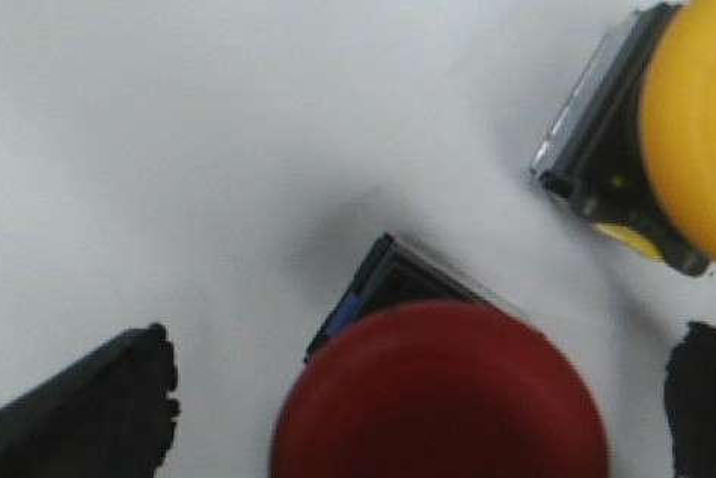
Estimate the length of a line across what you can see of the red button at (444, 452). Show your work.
Real span: about 3.7 cm
Opposite edges: (272, 452), (606, 452)
Span in pixels = 606 - 272 = 334 px
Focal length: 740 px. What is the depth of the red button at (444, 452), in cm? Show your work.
Depth = focal length * real span / span in pixels = 740 * 3.7 / 334 = 8.2 cm
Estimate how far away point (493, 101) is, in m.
0.154
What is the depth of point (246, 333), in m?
0.155
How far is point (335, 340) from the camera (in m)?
0.084
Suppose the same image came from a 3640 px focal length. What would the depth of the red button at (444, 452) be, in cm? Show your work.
Depth = focal length * real span / span in pixels = 3640 * 3.7 / 334 = 40.3 cm
